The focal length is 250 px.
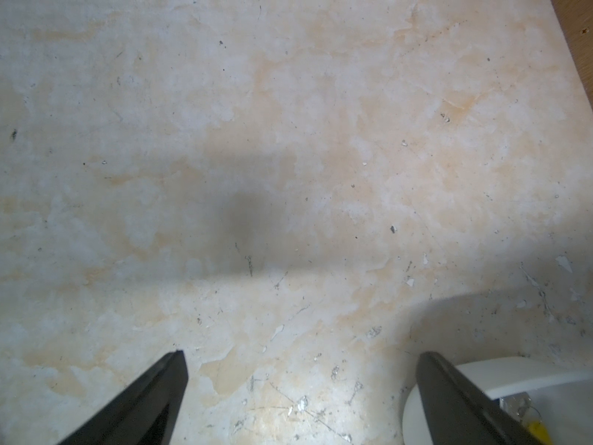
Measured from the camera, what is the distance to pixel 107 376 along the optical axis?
188 mm

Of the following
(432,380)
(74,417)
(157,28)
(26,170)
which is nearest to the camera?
(432,380)

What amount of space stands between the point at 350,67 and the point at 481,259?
0.214 meters

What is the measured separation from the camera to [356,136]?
0.766ft

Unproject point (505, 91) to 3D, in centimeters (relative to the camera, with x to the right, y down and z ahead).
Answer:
(22.3, -13.1, 25.3)

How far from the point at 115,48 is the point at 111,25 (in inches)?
0.89

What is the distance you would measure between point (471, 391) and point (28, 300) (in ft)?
0.908

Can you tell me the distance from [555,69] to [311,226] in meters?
0.323

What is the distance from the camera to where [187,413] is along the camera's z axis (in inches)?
7.39

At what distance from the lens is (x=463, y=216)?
228mm

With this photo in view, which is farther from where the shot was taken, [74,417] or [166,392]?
[74,417]

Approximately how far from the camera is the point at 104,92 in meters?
0.224

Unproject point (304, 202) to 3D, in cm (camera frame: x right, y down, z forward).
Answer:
(0.7, -1.6, 21.9)

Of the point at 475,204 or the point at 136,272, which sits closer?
the point at 136,272

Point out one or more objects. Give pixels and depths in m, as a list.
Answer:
- bare table (270,115): 0.231 m

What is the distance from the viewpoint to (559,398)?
0.634 ft

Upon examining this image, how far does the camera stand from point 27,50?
22.5 centimetres

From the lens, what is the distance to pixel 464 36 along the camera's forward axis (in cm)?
26.1
